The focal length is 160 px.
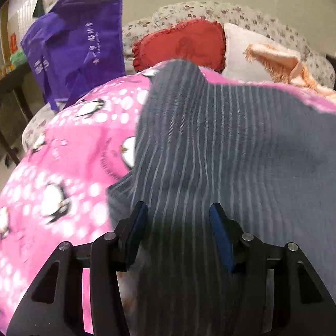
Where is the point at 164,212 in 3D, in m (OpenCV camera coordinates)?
(-0.003, 0.032, 0.113)

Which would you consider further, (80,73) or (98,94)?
(80,73)

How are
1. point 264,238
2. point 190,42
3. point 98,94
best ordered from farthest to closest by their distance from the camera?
point 190,42 > point 98,94 > point 264,238

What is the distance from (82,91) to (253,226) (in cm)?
47.6

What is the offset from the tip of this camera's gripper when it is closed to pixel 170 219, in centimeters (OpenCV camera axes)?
(-0.6, 0.0, -2.0)

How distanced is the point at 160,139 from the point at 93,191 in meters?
0.086

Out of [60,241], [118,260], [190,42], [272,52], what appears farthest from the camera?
[190,42]

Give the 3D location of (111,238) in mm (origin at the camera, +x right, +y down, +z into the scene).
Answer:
(-29, 35, 71)

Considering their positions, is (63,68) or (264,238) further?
(63,68)

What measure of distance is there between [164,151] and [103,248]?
0.291ft

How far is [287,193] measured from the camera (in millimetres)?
115

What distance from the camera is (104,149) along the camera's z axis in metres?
0.174

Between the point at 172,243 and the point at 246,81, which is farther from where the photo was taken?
the point at 246,81

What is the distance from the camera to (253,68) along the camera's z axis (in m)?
0.473

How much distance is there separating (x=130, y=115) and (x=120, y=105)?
26 millimetres

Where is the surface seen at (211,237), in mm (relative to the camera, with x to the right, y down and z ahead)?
(30, 48, 100)

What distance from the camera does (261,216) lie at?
108 mm

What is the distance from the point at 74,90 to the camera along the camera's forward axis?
1.137ft

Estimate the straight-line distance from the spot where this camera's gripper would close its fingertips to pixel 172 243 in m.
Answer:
0.035

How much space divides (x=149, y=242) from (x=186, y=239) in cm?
2.6

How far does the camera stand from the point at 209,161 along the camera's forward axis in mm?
136

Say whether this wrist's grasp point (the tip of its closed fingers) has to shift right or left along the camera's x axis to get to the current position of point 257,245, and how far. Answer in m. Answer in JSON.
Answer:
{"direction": "right", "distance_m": 0.035}

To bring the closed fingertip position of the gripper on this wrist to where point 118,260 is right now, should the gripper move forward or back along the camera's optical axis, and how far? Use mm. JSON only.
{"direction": "back", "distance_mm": 68}

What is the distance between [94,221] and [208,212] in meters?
0.102

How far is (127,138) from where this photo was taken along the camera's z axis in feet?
0.581

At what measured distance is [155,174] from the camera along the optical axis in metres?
0.125

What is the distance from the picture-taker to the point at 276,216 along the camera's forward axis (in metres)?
0.104
